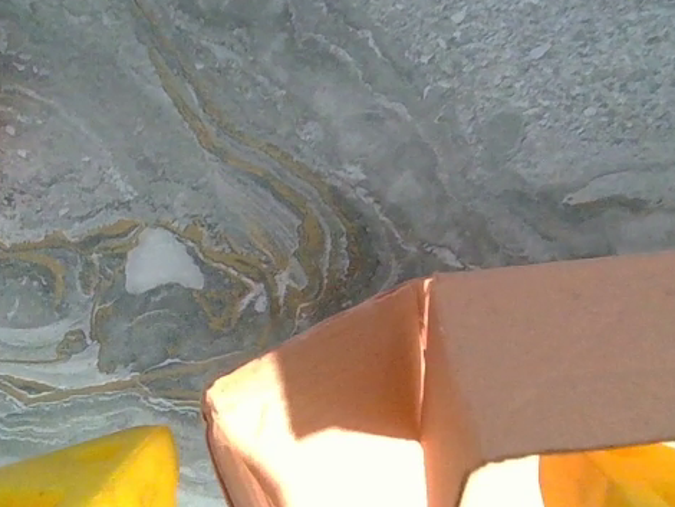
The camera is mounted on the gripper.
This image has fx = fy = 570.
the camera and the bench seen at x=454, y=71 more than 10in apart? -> nope
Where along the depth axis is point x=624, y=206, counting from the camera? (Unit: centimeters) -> 14.7cm
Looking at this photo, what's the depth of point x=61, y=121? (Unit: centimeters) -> 15.1cm
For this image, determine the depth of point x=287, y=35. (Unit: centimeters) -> 14.6cm
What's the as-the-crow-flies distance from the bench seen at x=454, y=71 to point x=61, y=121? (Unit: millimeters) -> 106mm
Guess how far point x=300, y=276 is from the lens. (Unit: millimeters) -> 152mm
